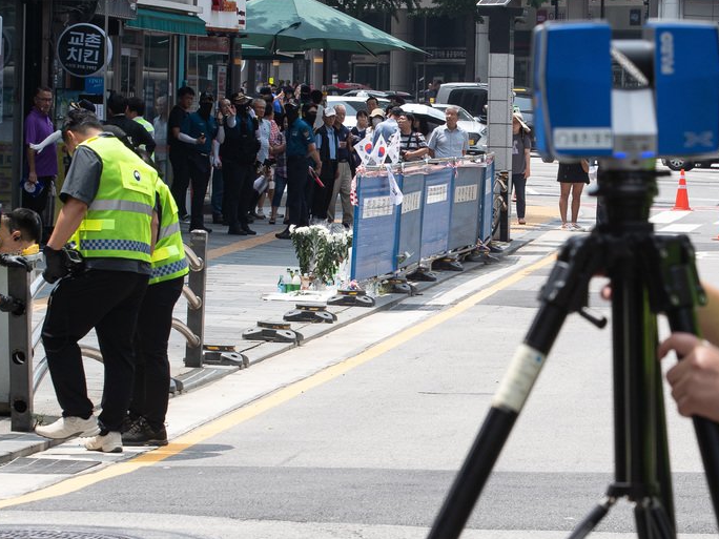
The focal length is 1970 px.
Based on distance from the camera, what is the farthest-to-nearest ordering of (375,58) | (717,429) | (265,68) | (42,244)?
(375,58) → (265,68) → (42,244) → (717,429)

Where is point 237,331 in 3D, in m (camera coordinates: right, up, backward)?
(-1.02, -0.52, -16.50)

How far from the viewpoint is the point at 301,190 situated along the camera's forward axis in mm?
26777

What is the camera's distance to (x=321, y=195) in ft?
92.5

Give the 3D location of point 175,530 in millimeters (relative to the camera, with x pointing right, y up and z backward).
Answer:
(-768, -1087, -8266)

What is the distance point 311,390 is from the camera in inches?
528

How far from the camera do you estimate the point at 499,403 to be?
2.82m

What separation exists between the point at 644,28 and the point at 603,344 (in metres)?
12.7

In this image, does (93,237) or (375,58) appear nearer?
(93,237)

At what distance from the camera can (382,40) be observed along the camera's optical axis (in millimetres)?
31023

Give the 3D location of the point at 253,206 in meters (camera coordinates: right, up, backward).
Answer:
(-1.50, 0.90, -28.15)

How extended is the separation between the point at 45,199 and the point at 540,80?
1967 cm

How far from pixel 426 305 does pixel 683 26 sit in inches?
643

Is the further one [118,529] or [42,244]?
[42,244]

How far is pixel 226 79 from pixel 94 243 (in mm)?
23100

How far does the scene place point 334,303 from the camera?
61.6 ft

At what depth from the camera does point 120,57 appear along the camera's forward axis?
27.6 m

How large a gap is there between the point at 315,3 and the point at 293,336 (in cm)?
1586

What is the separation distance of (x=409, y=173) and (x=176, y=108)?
7.39 meters

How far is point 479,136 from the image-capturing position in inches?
1914

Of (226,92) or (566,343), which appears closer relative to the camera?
(566,343)

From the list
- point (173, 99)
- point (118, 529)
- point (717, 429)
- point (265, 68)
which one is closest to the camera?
point (717, 429)

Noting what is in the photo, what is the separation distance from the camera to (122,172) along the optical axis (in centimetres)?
1055
